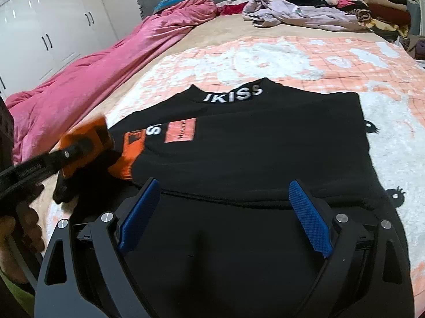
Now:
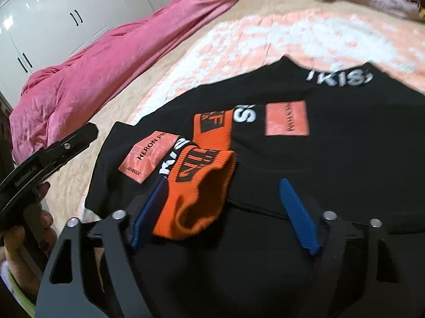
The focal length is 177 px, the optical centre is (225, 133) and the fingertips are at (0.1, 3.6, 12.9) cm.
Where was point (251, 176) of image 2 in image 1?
[153, 169]
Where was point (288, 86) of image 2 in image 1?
[189, 107]
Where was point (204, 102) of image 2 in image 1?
[133, 124]
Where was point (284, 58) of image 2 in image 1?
[192, 86]
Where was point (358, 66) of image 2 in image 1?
[247, 84]
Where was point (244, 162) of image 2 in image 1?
[150, 160]
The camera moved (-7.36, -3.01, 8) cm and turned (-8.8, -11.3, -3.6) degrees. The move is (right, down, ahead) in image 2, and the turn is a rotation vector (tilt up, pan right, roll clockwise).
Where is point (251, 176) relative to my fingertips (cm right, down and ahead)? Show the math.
In image 1: (153, 169)
Lens distortion: too large to triangulate
Depth ≈ 13.8 cm
Right of the camera ≈ 2.1 cm
Down from the camera ≈ 3.5 cm
From the fingertips = (right, down, depth) - fingertips = (2.1, 3.5, 13.8) - (0.1, 3.6, 12.9) = (2.0, -0.1, 0.9) cm
Is that point where the fingertips would close? maybe
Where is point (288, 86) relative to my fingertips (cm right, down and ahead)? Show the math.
In image 1: (189, 107)
Lens distortion: too large to triangulate
Depth ≈ 19.3 cm
Right of the camera ≈ 7.5 cm
Down from the camera ≈ -5.5 cm
From the fingertips = (right, down, depth) - fingertips = (7.5, -5.5, 19.3) - (0.1, 3.6, 12.9) = (7.4, -9.1, 6.4) cm
Is that point where the fingertips would close? no
